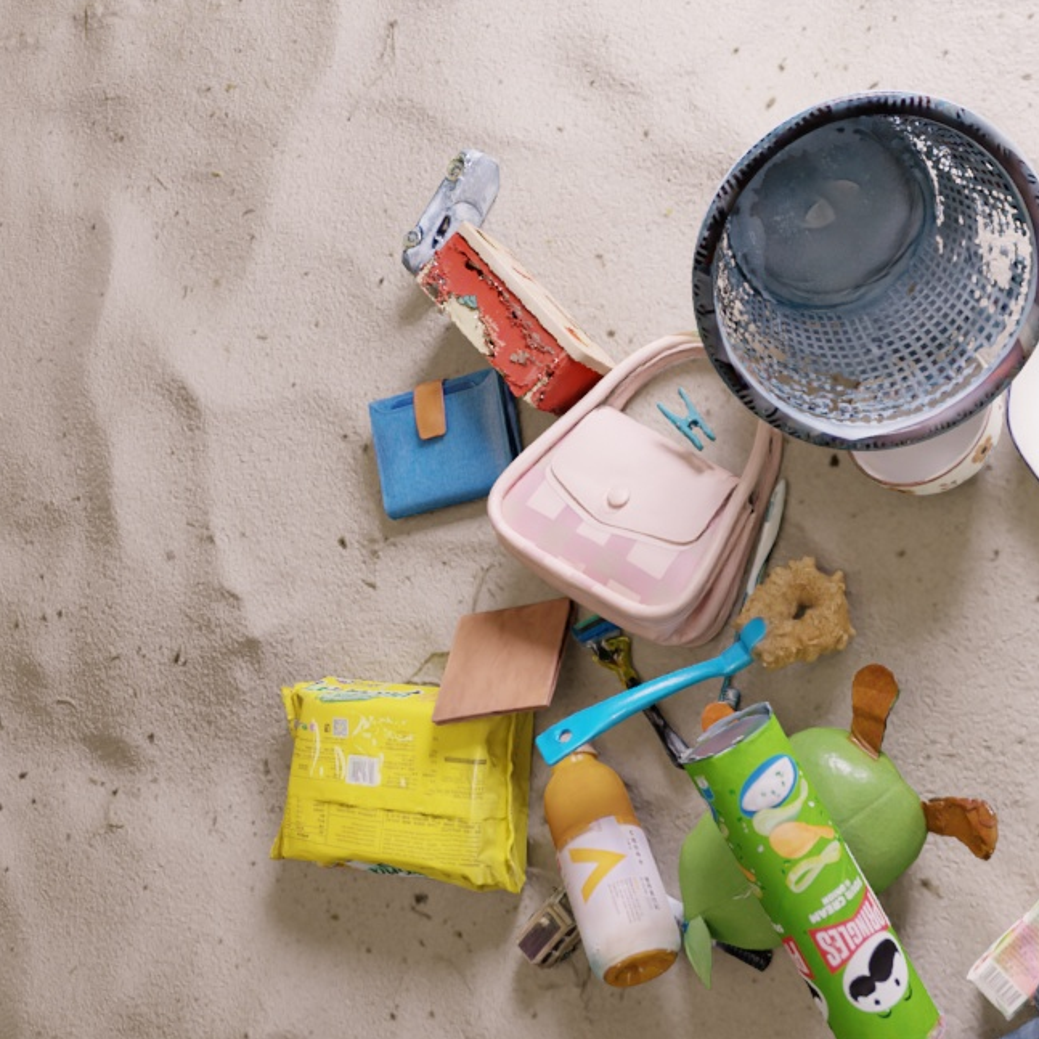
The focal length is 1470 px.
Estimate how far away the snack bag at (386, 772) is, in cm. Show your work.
Edges: (287, 784), (529, 784)
True span ≈ 19.6 cm
Span in pixels = 529 − 287 = 242 px
Distance = focal length × true span / span in pixels = 1470 × 19.6 / 242 = 119.1 cm
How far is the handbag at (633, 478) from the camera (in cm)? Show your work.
Edges: (500, 541), (701, 340)
True span ≈ 21.8 cm
Span in pixels = √((701 − 500)² + (541 − 340)²) = 284 px
Distance = focal length × true span / span in pixels = 1470 × 21.8 / 284 = 112.8 cm
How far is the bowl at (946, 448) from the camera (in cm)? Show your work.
Edges: (852, 460), (1003, 399)
True span ≈ 11.5 cm
Span in pixels = √((1003 − 852)² + (460 − 399)²) = 163 px
Distance = focal length × true span / span in pixels = 1470 × 11.5 / 163 = 103.7 cm
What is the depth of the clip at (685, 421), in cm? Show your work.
Edges: (676, 389), (715, 439)
True span ≈ 4.7 cm
Span in pixels = √((715 − 676)² + (439 − 389)²) = 63 px
Distance = focal length × true span / span in pixels = 1470 × 4.7 / 63 = 109.7 cm
